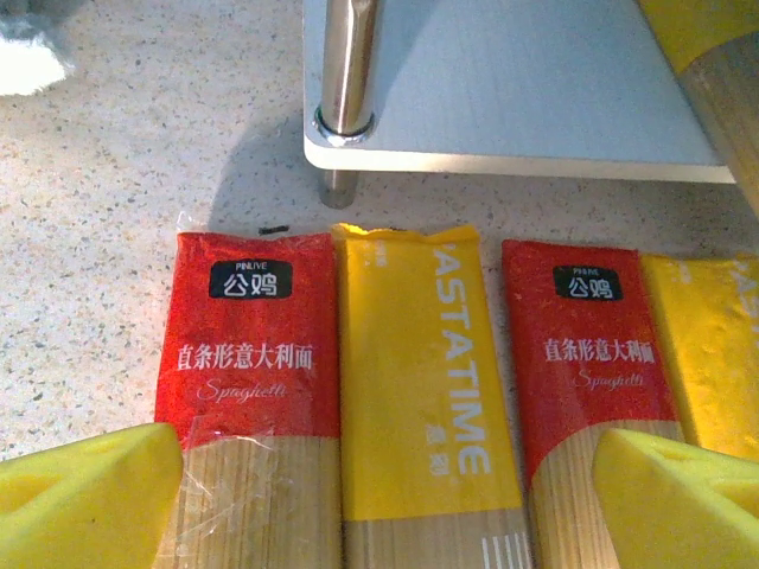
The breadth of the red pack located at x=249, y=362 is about 8 centimeters.
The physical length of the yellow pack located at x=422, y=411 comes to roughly 14 centimeters.
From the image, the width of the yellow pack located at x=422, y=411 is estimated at 8 centimeters.
